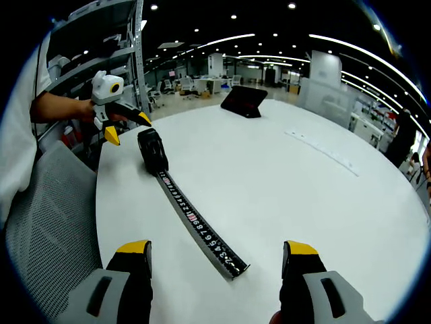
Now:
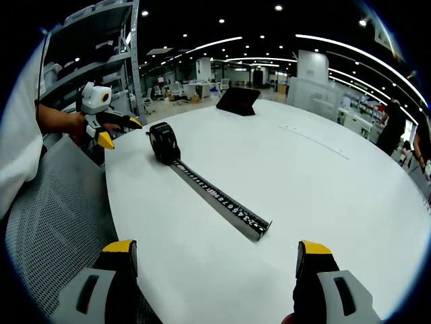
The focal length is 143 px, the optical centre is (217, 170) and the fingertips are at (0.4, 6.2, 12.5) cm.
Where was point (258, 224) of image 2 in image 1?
[235, 263]
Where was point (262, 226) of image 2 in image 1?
[240, 266]
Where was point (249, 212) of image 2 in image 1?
[227, 248]
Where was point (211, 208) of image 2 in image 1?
[188, 235]
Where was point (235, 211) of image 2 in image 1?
[212, 244]
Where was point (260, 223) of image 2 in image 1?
[237, 263]
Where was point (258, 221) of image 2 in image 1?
[235, 259]
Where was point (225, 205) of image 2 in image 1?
[203, 235]
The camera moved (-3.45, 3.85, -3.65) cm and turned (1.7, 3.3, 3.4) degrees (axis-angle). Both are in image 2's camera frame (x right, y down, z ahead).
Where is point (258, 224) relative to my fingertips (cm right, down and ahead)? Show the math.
Same point in image 1: (235, 263)
Lens distortion: too large to triangulate
Depth by eye ≈ 17.3 cm
Right of the camera ≈ 5.4 cm
Down from the camera ≈ 7.0 cm
From the fingertips = (right, down, depth) - fingertips = (5.4, 7.0, 17.3) - (0.4, 6.2, 12.5) = (5.0, 0.8, 4.8) cm
If I closed now, would that point be between the fingertips? no
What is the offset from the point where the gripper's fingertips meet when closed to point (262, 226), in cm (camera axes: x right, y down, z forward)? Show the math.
Same point in image 1: (240, 266)
Lens distortion: too large to triangulate
Depth by eye ≈ 16.9 cm
Right of the camera ≈ 5.9 cm
Down from the camera ≈ 7.2 cm
From the fingertips = (right, down, depth) - fingertips = (5.9, 7.2, 16.9) - (0.4, 6.2, 12.5) = (5.5, 1.0, 4.4) cm
If I closed now, would that point be between the fingertips? no
